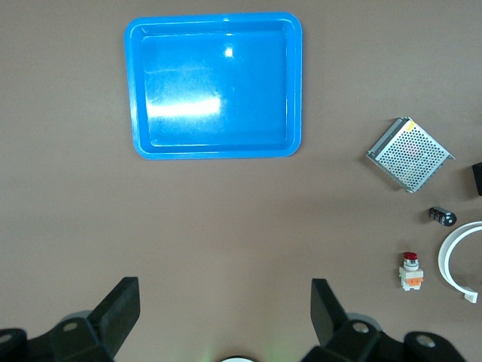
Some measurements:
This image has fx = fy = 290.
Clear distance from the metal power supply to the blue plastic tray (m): 0.140
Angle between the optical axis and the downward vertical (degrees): 11
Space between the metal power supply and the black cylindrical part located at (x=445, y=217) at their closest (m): 0.069
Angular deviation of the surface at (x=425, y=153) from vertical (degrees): 89
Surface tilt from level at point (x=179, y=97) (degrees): 0
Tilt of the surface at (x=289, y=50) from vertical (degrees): 36
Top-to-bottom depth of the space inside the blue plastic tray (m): 0.028
